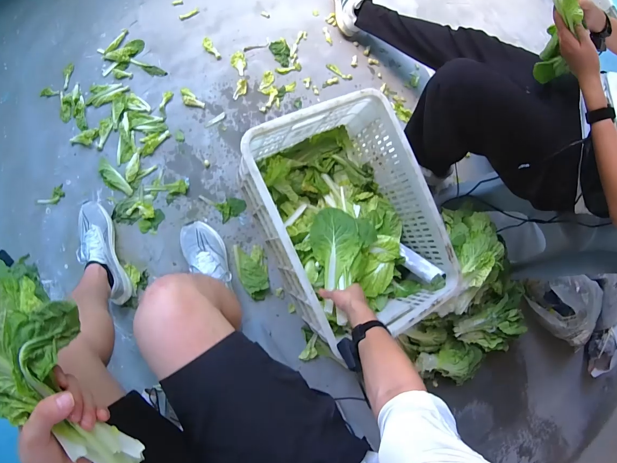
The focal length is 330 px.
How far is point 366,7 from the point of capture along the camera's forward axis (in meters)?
0.89

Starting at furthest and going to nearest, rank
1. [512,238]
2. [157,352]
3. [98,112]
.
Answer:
[512,238] > [98,112] > [157,352]

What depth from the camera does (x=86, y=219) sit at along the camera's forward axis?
725 millimetres

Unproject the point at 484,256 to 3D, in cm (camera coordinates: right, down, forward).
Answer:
(43.1, 6.6, 72.7)

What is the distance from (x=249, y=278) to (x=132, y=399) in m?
0.52

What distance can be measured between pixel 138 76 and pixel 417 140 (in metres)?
0.85

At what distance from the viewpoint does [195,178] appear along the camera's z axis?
34.63 inches

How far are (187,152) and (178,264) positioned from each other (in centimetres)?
31.6

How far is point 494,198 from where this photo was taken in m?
0.83

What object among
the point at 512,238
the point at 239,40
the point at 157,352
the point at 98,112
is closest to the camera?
the point at 157,352

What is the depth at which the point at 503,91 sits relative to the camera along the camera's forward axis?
562 mm

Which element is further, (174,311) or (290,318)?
(290,318)

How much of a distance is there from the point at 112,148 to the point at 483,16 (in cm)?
171.0

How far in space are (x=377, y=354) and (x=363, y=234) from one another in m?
0.36

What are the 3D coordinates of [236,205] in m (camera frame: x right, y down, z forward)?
(-0.200, -0.071, 0.907)

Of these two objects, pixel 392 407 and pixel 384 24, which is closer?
pixel 392 407

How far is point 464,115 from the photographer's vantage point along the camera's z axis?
613mm

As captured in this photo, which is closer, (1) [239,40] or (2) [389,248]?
(2) [389,248]

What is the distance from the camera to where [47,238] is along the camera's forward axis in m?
0.74

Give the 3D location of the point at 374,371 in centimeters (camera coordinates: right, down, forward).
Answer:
(10.0, 21.1, 46.0)

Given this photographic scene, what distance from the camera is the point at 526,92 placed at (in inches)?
21.75

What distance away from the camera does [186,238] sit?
807mm

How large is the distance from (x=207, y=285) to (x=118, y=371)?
633mm
